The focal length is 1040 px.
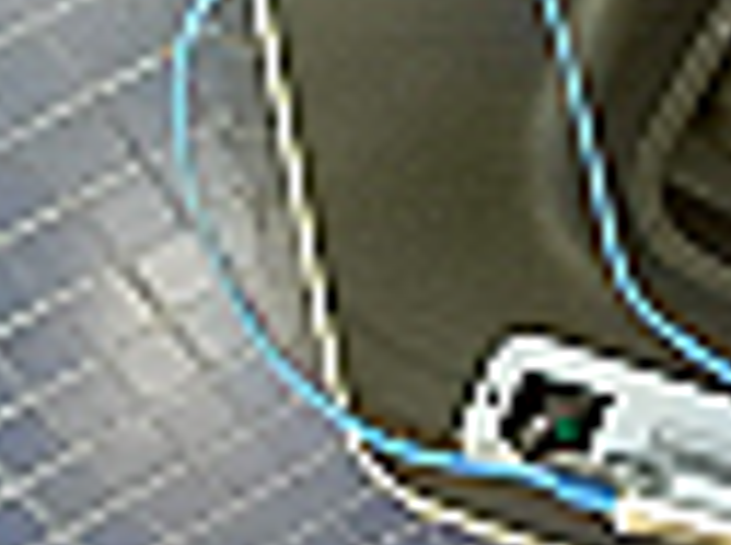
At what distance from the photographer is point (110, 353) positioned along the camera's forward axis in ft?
2.47

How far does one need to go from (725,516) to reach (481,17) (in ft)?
0.68

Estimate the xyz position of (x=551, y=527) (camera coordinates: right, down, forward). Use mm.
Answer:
(71, 97, 392)

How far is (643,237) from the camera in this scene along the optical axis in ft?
1.15

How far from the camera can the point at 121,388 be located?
30.10 inches

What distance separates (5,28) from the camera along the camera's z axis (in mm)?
650

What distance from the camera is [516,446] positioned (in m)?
0.38

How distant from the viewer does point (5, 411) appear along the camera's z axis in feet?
2.50

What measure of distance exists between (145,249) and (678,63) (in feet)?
1.54

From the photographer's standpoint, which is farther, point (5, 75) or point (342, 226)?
point (5, 75)

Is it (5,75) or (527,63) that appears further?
(5,75)

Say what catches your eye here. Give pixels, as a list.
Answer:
- thin blue cable (203, 17)

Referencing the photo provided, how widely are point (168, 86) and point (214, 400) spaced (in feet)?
0.76

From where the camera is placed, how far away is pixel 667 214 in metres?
0.36

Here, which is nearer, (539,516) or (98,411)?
(539,516)

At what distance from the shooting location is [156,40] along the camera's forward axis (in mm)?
658

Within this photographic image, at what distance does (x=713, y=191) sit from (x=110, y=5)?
1.311 feet

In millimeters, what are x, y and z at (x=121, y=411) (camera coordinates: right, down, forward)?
(-165, 96, 772)
